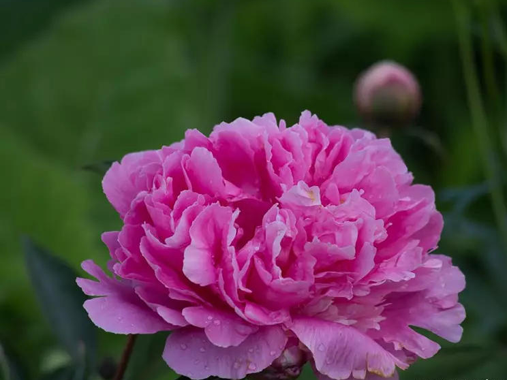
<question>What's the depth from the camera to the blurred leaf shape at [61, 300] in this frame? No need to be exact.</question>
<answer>50 cm</answer>
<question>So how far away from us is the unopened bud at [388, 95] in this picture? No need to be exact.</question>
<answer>64 cm</answer>
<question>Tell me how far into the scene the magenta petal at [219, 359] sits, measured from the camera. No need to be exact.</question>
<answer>40 cm</answer>
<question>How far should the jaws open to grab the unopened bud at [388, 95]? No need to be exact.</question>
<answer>3 cm</answer>
